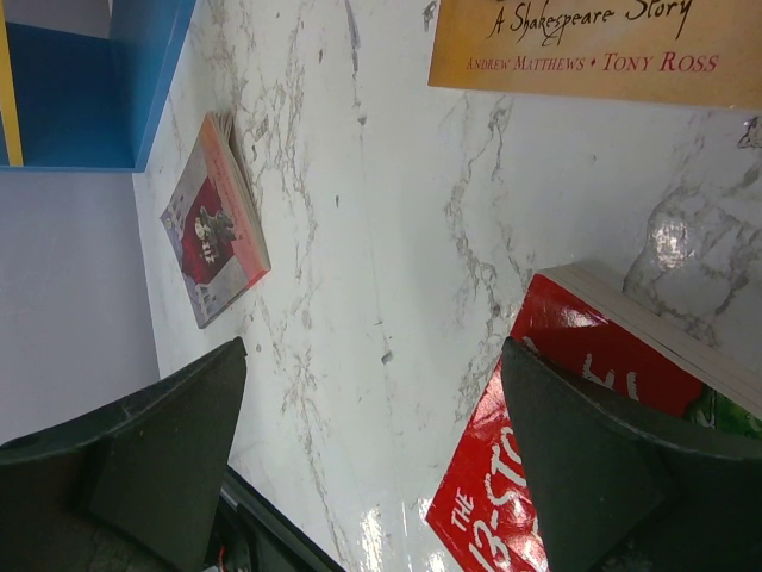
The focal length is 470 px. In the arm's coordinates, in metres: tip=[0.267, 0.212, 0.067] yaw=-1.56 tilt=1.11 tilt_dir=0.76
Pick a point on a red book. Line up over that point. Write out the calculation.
Red book: at (588, 328)
Where the gripper would land: (488, 327)
Error right in the picture: about 0.054 m
Error up in the picture: about 0.013 m
Picture right, in the arm's axes = (cos(yaw), sin(yaw)) = (cos(-1.56), sin(-1.56)) = (0.011, -1.000)
Picture up, in the arm's axes = (-sin(yaw), cos(yaw)) = (1.000, 0.011)
Move = error right * picture right + error up * picture up = 0.054 * (0.011, -1.000) + 0.013 * (1.000, 0.011) = (0.014, -0.054) m
Target = tip + move = (0.267, 0.212) + (0.014, -0.054) = (0.281, 0.158) m
Distance to move = sqrt(0.014^2 + (-0.054)^2) = 0.056 m
Lined up before the move (within 0.02 m)? 0.056 >= 0.02, so no
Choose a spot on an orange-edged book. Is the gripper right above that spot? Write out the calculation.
Orange-edged book: at (210, 219)
Where the gripper would land: (488, 327)
Error right in the picture: about -0.292 m
Error up in the picture: about 0.041 m
Picture right, in the arm's axes = (cos(yaw), sin(yaw)) = (cos(-1.56), sin(-1.56)) = (0.011, -1.000)
Picture up, in the arm's axes = (-sin(yaw), cos(yaw)) = (1.000, 0.011)
Move = error right * picture right + error up * picture up = -0.292 * (0.011, -1.000) + 0.041 * (1.000, 0.011) = (0.038, 0.292) m
Target = tip + move = (0.267, 0.212) + (0.038, 0.292) = (0.305, 0.504) m
Distance to move = sqrt(0.038^2 + 0.292^2) = 0.294 m
Lined up (within 0.02 m)? 0.294 >= 0.02, so no
